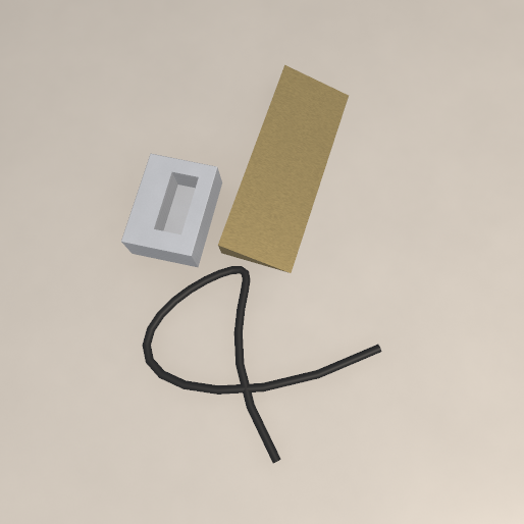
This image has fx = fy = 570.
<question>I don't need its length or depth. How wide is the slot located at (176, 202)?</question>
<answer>0.019 m</answer>
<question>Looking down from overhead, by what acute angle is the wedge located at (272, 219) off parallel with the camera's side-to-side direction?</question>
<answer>72°</answer>
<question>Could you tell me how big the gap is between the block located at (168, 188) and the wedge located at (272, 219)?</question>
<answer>0.013 m</answer>
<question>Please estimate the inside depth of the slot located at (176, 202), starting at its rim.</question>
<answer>0.019 m</answer>
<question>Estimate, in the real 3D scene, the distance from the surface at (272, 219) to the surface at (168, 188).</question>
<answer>0.074 m</answer>
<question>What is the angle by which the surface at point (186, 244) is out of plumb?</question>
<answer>90°</answer>
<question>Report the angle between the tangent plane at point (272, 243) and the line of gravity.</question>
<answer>72°</answer>
